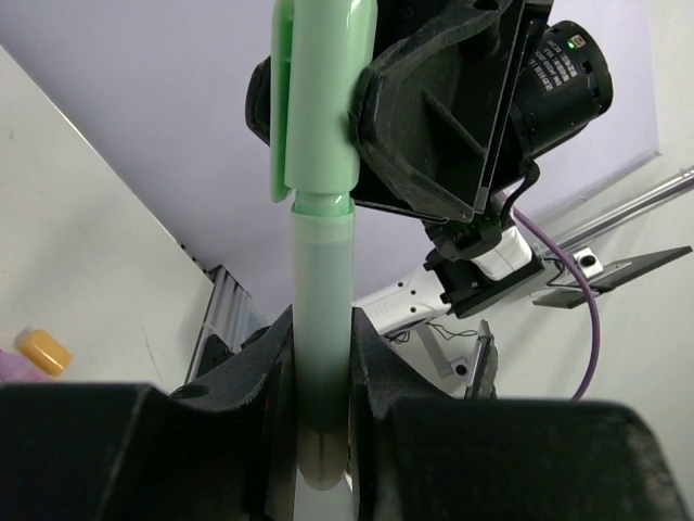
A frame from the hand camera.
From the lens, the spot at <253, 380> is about 8.1 centimetres away.
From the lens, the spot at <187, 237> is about 76.3 centimetres away.
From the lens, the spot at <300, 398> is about 7.1 centimetres away.
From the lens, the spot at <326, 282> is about 9.2 centimetres away.
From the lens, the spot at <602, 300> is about 104.0 centimetres away.
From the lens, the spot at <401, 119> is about 9.6 centimetres away.
